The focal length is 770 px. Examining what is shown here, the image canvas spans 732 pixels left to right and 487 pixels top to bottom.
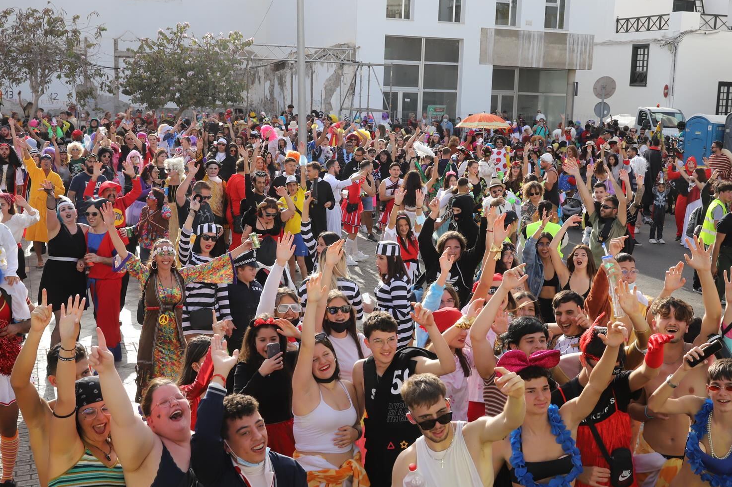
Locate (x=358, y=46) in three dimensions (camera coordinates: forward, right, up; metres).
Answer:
(30.03, -0.31, 7.78)

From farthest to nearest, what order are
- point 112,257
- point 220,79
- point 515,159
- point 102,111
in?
point 102,111
point 220,79
point 515,159
point 112,257

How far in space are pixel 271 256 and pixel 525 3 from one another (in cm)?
2638

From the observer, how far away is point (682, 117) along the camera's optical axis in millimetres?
27287

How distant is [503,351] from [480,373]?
0.67 feet

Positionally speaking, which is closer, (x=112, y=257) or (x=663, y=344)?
(x=663, y=344)

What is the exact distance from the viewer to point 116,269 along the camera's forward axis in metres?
7.13

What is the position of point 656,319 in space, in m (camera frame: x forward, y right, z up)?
(4.57, 1.76, -0.46)

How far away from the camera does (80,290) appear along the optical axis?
7347 mm

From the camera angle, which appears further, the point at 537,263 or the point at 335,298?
the point at 537,263

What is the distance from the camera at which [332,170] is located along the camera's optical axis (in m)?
12.6

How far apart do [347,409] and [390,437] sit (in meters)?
0.29

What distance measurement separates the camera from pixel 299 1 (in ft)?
49.7

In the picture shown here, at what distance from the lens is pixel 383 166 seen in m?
15.2

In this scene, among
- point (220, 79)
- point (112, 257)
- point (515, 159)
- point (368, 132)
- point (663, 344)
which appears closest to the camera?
point (663, 344)

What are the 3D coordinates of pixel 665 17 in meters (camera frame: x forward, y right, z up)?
(33.13, 13.27, 10.03)

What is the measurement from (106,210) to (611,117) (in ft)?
103

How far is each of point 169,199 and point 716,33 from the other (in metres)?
28.7

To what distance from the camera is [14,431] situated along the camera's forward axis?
17.4ft

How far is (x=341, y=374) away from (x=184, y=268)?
6.79 feet

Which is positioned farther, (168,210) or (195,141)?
(195,141)

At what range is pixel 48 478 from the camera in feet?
11.6

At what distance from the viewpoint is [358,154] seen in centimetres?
1468
